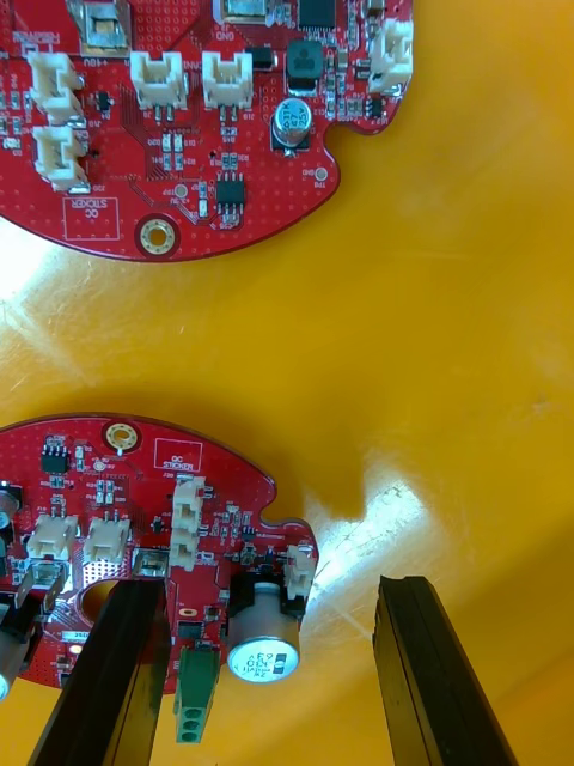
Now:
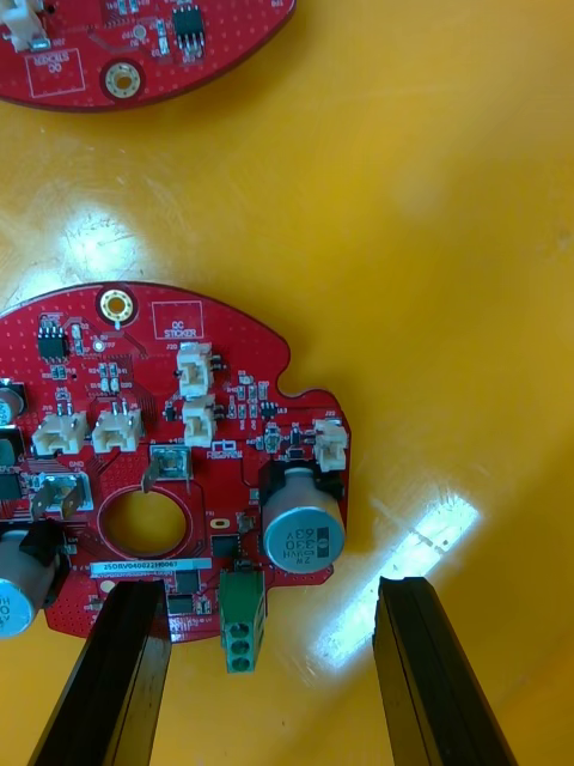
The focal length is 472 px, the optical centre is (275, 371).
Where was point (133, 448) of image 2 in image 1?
[120, 561]
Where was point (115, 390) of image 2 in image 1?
[109, 502]
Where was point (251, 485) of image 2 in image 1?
[222, 587]
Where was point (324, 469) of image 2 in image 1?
[290, 597]
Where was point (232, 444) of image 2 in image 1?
[210, 555]
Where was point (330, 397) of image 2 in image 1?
[306, 528]
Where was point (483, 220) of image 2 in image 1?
[473, 380]
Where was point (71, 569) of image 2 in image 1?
[43, 634]
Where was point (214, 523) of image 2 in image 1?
[183, 611]
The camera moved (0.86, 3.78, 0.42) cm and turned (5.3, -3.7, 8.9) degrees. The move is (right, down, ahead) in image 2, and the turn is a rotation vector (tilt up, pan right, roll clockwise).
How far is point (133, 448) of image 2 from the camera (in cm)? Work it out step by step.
Match in image 1: (120, 561)
Lens distortion: small
Without the rotation = (120, 561) rotated by (-5.3, 3.7, -8.9) degrees = (182, 630)
Parallax in y = 630 - 448 = 182 px
Pixels from centre = 630 - 371 = 259 px
Depth = (focal length * move down - pixels from centre * move ahead) / parallax = (472 * 3.78 - 259 * 0.42) / 182 = (1784.16 - 108.78) / 182 = 1675.38 / 182 = 9.2 cm
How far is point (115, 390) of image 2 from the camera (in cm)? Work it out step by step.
Match in image 1: (109, 502)
Lens distortion: small
Without the rotation = (109, 502) rotated by (-5.3, 3.7, -8.9) degrees = (163, 570)
Parallax in y = 570 - 390 = 180 px
Pixels from centre = 570 - 371 = 199 px
Depth = (focal length * move down - pixels from centre * move ahead) / parallax = (472 * 3.78 - 199 * 0.42) / 180 = (1784.16 - 83.58) / 180 = 1700.58 / 180 = 9.4 cm
